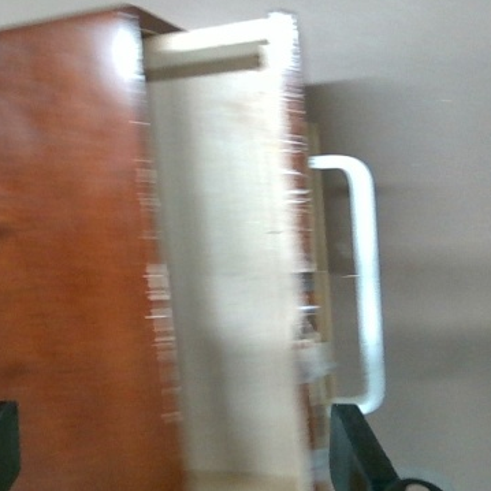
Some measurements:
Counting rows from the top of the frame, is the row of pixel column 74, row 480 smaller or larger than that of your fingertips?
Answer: larger
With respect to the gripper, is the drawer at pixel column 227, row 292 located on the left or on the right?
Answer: right
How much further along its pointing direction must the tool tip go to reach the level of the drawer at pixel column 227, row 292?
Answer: 0.189 m
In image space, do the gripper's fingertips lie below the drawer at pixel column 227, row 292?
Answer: yes
